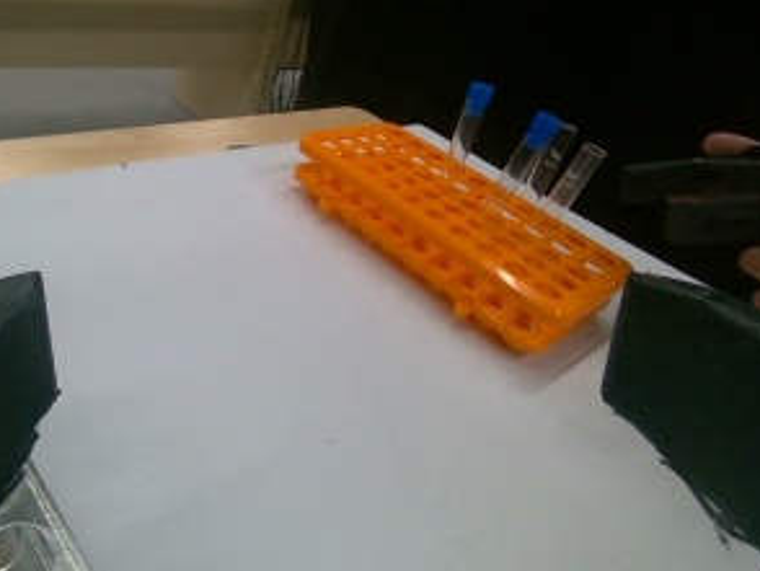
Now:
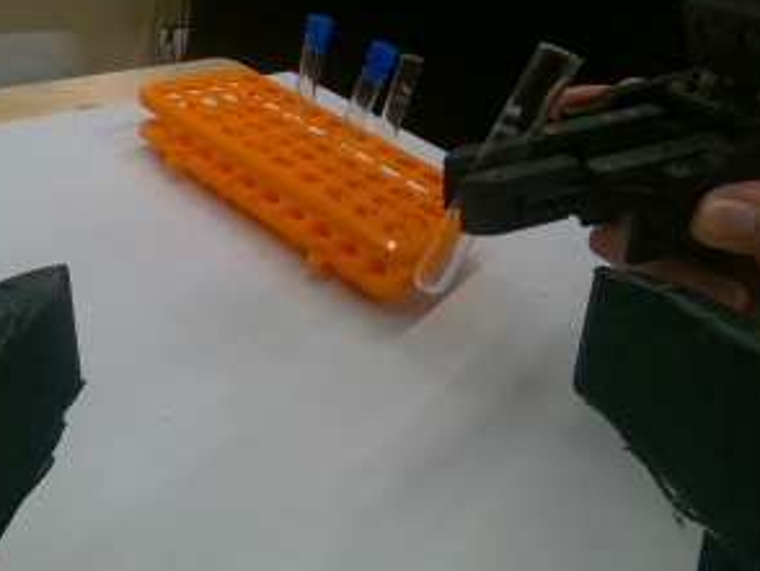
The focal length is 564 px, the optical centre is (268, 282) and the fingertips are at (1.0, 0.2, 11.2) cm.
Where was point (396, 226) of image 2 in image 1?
[544, 284]
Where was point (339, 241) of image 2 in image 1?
[484, 293]
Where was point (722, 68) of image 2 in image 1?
out of view
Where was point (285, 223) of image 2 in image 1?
[432, 271]
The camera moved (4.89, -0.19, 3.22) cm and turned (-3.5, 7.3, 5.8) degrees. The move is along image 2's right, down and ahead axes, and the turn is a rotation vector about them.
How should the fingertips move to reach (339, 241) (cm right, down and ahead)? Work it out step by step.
Same point in image 1: (484, 293)
Lens distortion: small
Without the rotation = (484, 293) rotated by (3.5, -7.3, -5.8) degrees = (404, 241)
Disparity in x = 404 - 339 = 65 px
Pixels from centre = 404 - 268 = 136 px
Depth = (focal length * move right - pixels from centre * move ahead) / disparity = (564 * 4.89 - 136 * 3.22) / 65 = (2757.96 - 437.92) / 65 = 2320.04 / 65 = 35.7 cm
Right of the camera = (x - centre x) * depth / focal length = (339 - 268) * 35.7 / 564 = 4.5 cm
Down from the camera = (y - centre y) * depth / focal length = (241 - 282) * 35.7 / 564 = -2.6 cm
From the fingertips = (right, down, depth) - fingertips = (4.5, -2.6, 35.7) - (1.0, 0.2, 11.2) = (3.5, -2.8, 24.5) cm
If I closed now, would that point be between the fingertips? no
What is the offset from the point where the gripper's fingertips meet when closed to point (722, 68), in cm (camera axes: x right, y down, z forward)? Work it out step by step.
Same point in image 1: out of view, so can't triangulate
Estimated depth ≈ 20.3 cm
Right of the camera ≈ 16.6 cm
Down from the camera ≈ -7.8 cm
From the fingertips = (right, down, depth) - fingertips = (16.6, -7.8, 20.3) - (1.0, 0.2, 11.2) = (15.6, -8.0, 9.1) cm
If I closed now, would that point be between the fingertips? no
